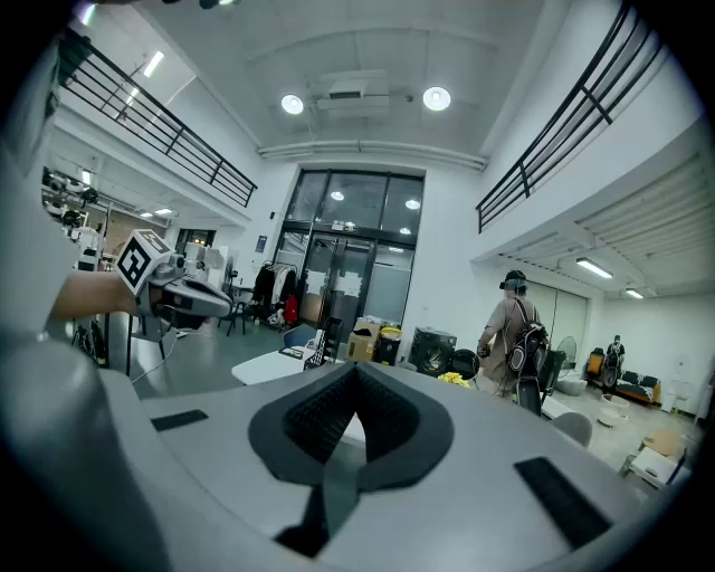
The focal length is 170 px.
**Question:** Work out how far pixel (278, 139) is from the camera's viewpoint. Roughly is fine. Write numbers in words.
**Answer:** Four hundred sixteen centimetres

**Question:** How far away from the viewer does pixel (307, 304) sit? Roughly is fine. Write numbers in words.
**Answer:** Three hundred ninety-eight centimetres

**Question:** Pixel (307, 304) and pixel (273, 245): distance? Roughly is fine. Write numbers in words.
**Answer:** One hundred eighty-one centimetres

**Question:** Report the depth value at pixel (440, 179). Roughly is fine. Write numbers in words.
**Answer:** Three hundred forty-eight centimetres

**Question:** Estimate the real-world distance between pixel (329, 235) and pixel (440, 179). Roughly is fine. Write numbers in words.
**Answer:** Three hundred seven centimetres

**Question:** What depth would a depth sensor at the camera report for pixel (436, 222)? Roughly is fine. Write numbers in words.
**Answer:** Three hundred forty-one centimetres

